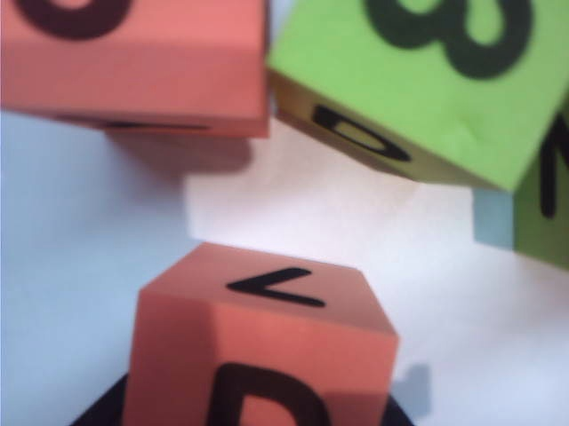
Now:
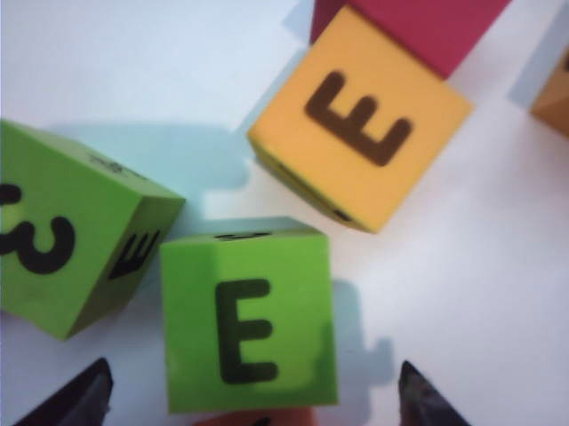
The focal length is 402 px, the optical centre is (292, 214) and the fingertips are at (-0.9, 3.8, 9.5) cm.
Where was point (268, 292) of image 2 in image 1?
out of view
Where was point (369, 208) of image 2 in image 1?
out of view
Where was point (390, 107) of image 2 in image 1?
out of view
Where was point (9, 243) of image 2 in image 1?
[430, 27]
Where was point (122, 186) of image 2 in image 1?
out of view
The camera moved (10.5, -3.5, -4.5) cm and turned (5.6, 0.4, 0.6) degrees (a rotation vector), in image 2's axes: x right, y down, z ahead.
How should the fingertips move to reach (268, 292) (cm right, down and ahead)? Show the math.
Match in image 1: out of view, so can't triangulate
Estimated depth ≈ 12.2 cm
Right of the camera = (x - centre x) * depth / focal length = (268 - 292) * 12.2 / 402 = -0.7 cm
Down from the camera = (y - centre y) * depth / focal length = (292 - 214) * 12.2 / 402 = 2.4 cm
From the fingertips = (right, down, depth) - fingertips = (-0.7, 2.4, 12.2) - (-0.9, 3.8, 9.5) = (0.2, -1.4, 2.7) cm
Between the fingers? no
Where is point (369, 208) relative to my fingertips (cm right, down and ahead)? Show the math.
Match in image 1: out of view, so can't triangulate
Estimated depth ≈ 12.3 cm
Right of the camera = (x - centre x) * depth / focal length = (369 - 292) * 12.3 / 402 = 2.4 cm
Down from the camera = (y - centre y) * depth / focal length = (208 - 214) * 12.3 / 402 = -0.2 cm
From the fingertips = (right, down, depth) - fingertips = (2.4, -0.2, 12.3) - (-0.9, 3.8, 9.5) = (3.3, -4.0, 2.8) cm
Between the fingers? no
